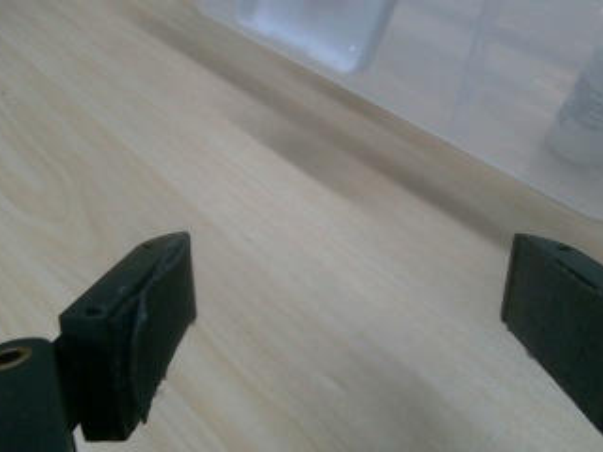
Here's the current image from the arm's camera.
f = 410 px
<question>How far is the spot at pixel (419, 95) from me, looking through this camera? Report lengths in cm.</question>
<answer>Somewhere near 21.9 centimeters.</answer>
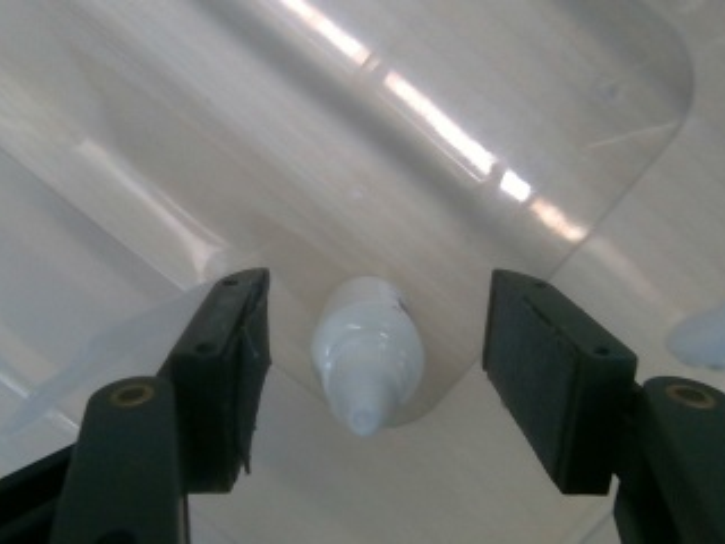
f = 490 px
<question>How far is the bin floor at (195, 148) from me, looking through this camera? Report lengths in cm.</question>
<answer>Somewhere near 17.5 centimeters.</answer>
